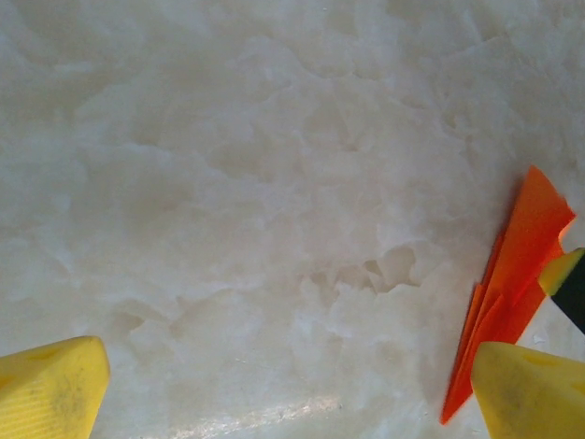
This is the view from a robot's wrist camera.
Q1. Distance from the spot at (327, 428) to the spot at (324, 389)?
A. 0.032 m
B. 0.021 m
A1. B. 0.021 m

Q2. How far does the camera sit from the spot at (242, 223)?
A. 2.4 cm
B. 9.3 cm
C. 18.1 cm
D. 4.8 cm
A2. C. 18.1 cm

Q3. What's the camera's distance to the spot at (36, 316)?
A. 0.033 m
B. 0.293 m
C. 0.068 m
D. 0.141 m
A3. D. 0.141 m

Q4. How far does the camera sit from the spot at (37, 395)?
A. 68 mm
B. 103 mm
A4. A. 68 mm

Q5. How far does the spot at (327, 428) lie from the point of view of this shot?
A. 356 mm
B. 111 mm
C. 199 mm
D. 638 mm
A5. C. 199 mm

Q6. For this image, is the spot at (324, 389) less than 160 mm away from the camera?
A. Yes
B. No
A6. B. No

